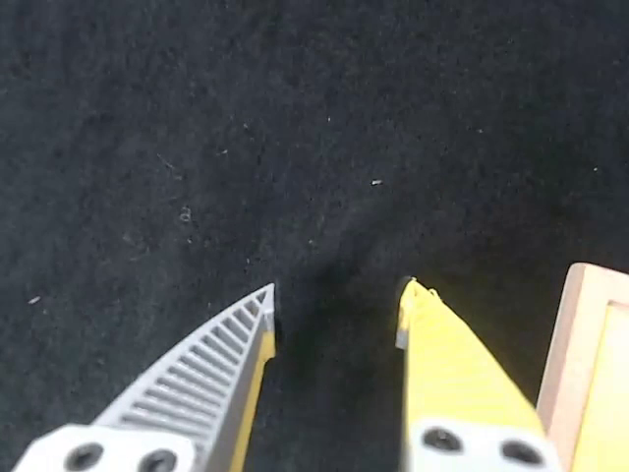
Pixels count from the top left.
Find the distance between the spot at (401, 211) and the spot at (272, 436). (in cm) A rough figure will do. Spell it out. Answer: eight centimetres
Depth to the spot at (88, 377), please. (in cm) A rough figure will do. Spell it out. Answer: fourteen centimetres
When you look at this picture and think about how far things are from the camera, which would you say is nearer, the spot at (272, 436) or the spot at (146, 408)? Answer: the spot at (146, 408)
What is the depth value of the spot at (219, 56)? (in cm) A rough figure will do. Spell it out. Answer: fifteen centimetres
If you measured straight from the spot at (88, 377) to the spot at (479, 399) with a ruler, what would you get? (in cm) A rough figure will do. Spell it out. Answer: twelve centimetres
Estimate the camera's range to the spot at (479, 399). (in cm) A rough figure will do. Spell it out. Answer: eight centimetres
